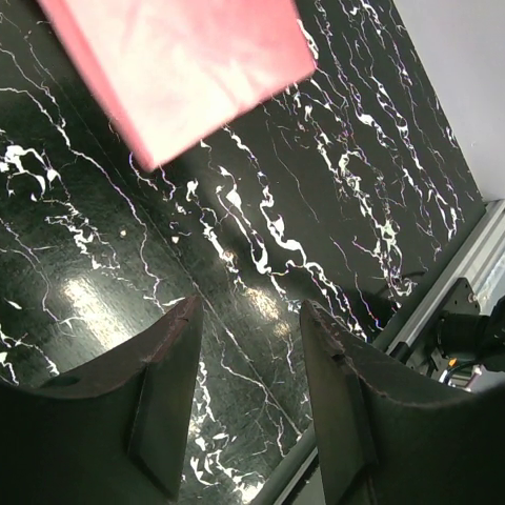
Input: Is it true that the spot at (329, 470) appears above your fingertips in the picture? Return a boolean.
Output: False.
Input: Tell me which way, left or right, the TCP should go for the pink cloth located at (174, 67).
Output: Left.
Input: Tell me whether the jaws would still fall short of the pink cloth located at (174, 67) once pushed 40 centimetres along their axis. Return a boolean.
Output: False
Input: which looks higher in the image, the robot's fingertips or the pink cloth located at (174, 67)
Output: The pink cloth located at (174, 67).
